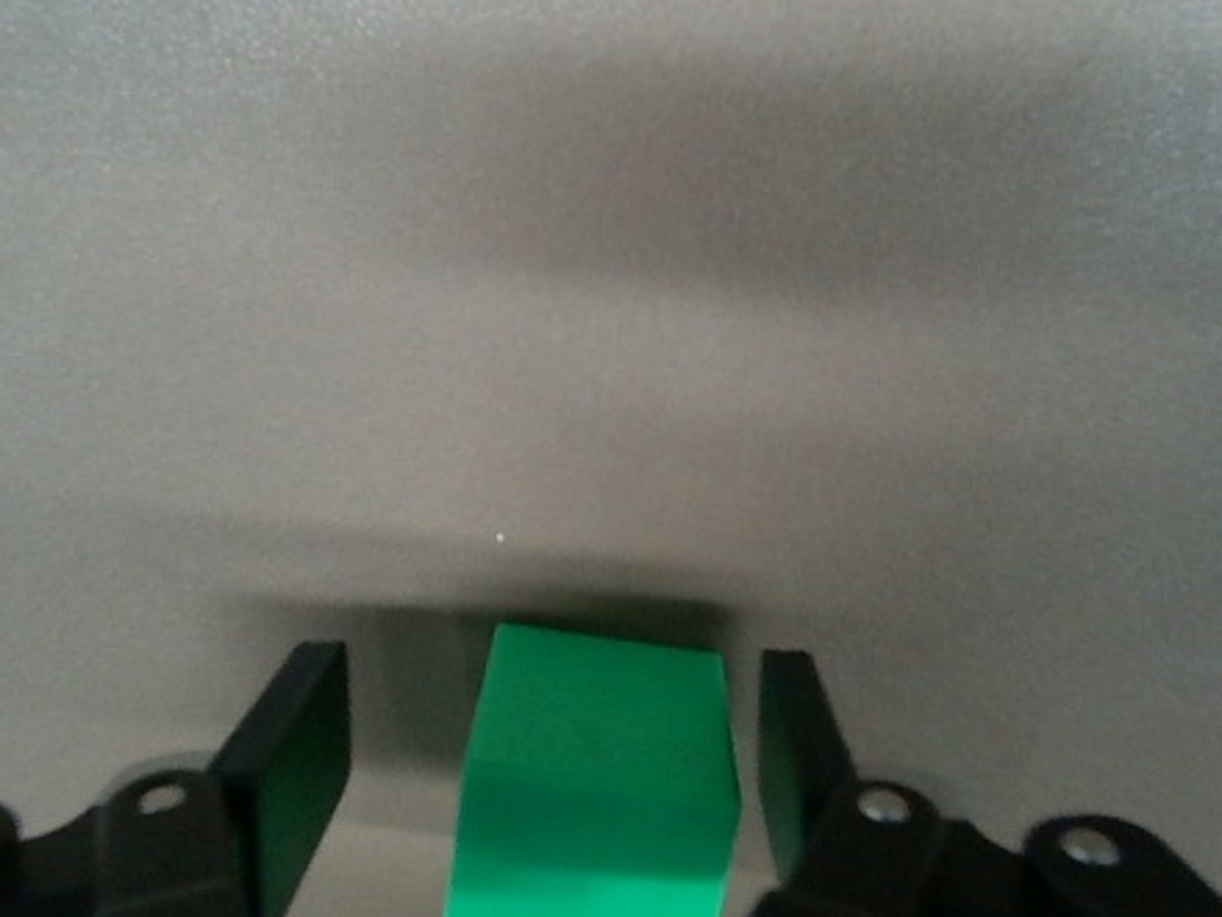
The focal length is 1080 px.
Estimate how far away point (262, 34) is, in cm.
13.9
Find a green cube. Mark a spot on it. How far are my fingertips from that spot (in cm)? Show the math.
Where the fingertips would meet: at (552, 744), depth ~ 16.4 cm
Green cube: at (587, 796), depth ~ 12.6 cm
Forward = object depth - fingertip depth = 12.6 - 16.4 = -3.8 cm
Right of the fingertips ~ 0.7 cm
Down from the fingertips ~ -0.8 cm
Total distance = sqrt(forward**2 + right**2 + down**2) = sqrt((-3.8)**2 + 0.7**2 + (-0.8)**2) = 3.9 cm
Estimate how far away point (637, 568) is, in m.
0.156
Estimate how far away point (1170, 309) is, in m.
0.144
